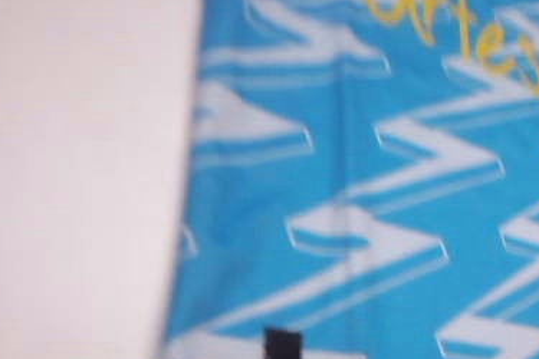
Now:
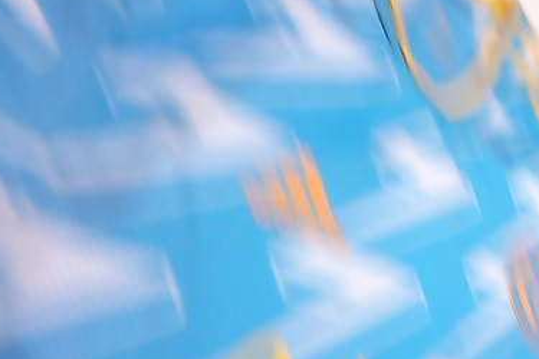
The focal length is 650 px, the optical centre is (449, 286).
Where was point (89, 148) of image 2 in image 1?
[269, 138]
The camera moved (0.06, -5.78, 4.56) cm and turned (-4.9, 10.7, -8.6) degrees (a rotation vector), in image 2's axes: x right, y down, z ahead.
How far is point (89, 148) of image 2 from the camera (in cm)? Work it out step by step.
Same point in image 1: (269, 138)
Lens distortion: small
With the camera's turn undone = (269, 138) rotated by (4.9, -10.7, 8.6) degrees = (155, 28)
Disparity in y = 28 - 148 = -120 px
Pixels from centre = 28 - 286 = -258 px
Depth = (focal length * move down - pixels from centre * move ahead) / disparity = (650 * (-5.78) - (-258) * 4.56) / (-120) = (-3757 - (-1176.48)) / (-120) = -2580.52 / (-120) = 21.5 cm
